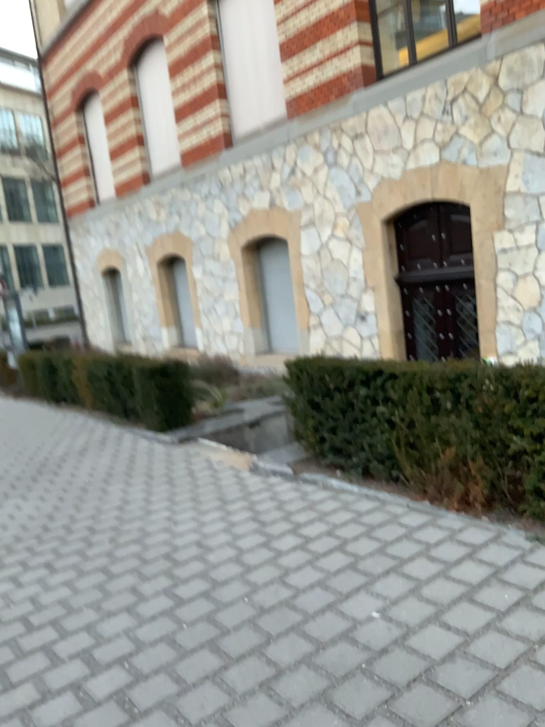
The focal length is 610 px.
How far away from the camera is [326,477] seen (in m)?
4.38

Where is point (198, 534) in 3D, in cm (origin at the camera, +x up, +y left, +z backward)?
(-105, 43, -360)

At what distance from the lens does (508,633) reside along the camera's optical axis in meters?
2.25

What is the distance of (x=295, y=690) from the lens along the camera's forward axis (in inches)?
80.6

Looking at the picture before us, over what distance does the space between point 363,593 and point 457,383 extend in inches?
53.5

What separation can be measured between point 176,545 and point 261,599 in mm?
907

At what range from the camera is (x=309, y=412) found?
180 inches

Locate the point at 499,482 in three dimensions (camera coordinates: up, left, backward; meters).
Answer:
(-0.69, -1.23, -3.29)

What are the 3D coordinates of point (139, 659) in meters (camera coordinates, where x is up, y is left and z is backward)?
(-1.24, 0.54, -2.49)

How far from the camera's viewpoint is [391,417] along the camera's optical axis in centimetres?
390

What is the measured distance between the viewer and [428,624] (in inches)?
93.0

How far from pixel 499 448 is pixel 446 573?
874mm

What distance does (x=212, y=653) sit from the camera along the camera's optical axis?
7.93 ft

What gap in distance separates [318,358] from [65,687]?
272 centimetres

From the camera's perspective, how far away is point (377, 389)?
395cm

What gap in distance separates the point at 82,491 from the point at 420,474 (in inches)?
97.3

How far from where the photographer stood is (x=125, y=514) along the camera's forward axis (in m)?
4.06
